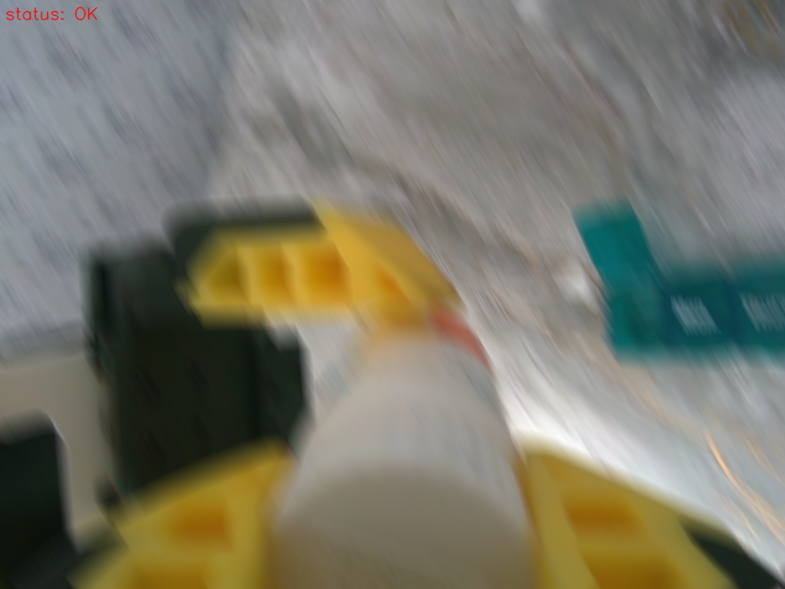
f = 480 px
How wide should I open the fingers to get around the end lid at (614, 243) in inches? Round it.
1 inch
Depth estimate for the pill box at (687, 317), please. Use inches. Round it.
9 inches
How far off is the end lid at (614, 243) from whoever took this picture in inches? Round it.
9 inches
